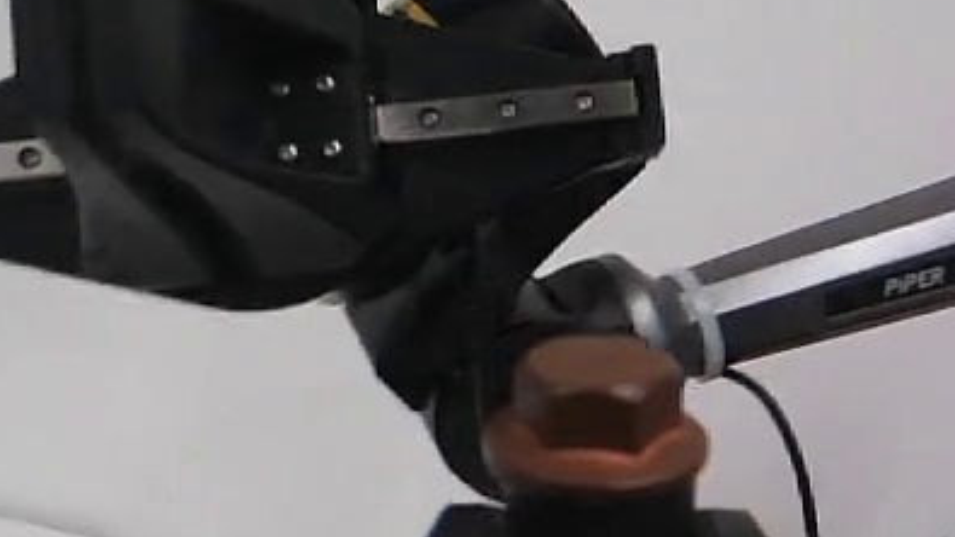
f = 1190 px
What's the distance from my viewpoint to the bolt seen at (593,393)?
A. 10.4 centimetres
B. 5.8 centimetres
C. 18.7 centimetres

A

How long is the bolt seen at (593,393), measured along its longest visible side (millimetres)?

15 millimetres.

